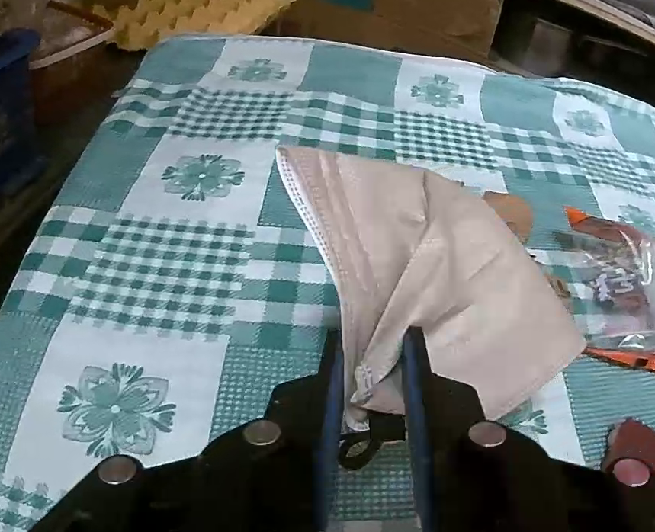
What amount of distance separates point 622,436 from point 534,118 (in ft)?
1.022

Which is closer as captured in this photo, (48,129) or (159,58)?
(159,58)

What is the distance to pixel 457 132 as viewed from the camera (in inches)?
13.88

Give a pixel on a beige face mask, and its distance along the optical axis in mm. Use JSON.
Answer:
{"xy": [435, 263], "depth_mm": 135}

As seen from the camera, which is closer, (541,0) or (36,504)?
(36,504)

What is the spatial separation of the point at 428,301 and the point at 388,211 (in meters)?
0.029

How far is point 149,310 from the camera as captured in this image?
0.206 meters

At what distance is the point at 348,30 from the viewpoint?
0.715 meters

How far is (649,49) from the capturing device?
76.3 cm

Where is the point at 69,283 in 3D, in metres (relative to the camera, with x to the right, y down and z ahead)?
(-0.127, 0.011, 0.207)

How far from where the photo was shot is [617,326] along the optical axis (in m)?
0.233

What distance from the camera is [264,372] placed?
0.194 metres

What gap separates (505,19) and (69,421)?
0.983m

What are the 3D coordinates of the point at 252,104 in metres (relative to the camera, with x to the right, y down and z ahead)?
(-0.058, -0.119, 0.334)

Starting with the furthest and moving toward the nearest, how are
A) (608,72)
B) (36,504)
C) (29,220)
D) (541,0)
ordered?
1. (608,72)
2. (541,0)
3. (29,220)
4. (36,504)

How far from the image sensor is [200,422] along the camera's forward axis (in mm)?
174

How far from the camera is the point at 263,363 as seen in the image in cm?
19.8

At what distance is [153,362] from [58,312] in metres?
0.055
